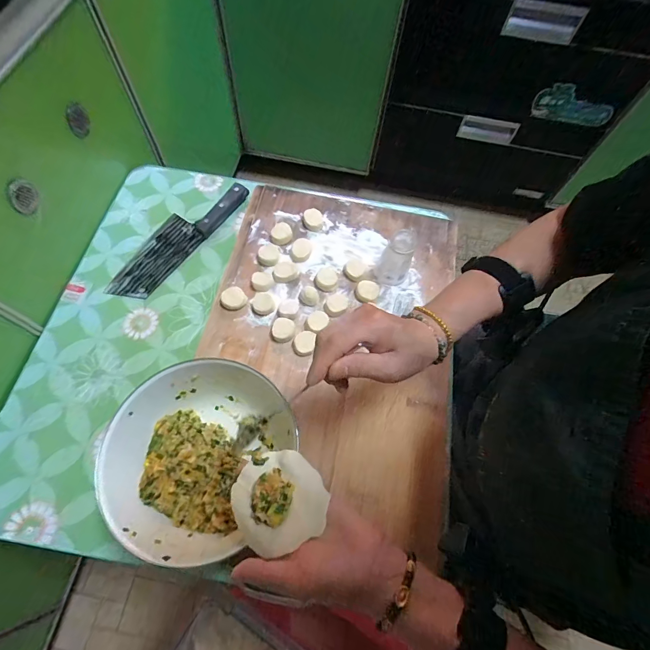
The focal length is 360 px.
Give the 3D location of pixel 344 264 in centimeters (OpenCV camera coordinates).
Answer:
(3.1, -9.6, 56.6)

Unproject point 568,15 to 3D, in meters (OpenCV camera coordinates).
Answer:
(0.515, -0.652, 0.751)

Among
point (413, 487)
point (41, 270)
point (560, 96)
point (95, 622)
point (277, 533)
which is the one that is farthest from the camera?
point (560, 96)

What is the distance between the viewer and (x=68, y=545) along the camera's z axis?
16.52 inches

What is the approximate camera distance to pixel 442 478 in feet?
1.526

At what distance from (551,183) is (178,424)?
131.9 centimetres

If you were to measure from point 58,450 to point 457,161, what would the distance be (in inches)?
48.99

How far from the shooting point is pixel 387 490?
44.6 cm

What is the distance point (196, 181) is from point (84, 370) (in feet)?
1.216

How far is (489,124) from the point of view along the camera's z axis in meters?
0.997

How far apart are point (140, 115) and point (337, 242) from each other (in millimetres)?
439

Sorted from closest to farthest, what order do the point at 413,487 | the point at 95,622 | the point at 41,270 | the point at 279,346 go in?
the point at 413,487, the point at 279,346, the point at 41,270, the point at 95,622

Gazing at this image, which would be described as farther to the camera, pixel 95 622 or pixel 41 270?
pixel 95 622

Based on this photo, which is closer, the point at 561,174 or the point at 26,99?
the point at 26,99

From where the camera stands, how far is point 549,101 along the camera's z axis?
91.3cm

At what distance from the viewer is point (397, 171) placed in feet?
4.110

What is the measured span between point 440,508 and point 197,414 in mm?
331

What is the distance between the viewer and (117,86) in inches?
23.50

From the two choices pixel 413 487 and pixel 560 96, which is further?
pixel 560 96

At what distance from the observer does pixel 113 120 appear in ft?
2.062

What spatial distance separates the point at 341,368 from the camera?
0.286 meters

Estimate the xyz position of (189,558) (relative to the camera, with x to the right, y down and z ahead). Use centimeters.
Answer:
(-13.0, 22.3, 34.0)

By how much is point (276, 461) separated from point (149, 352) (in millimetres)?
282
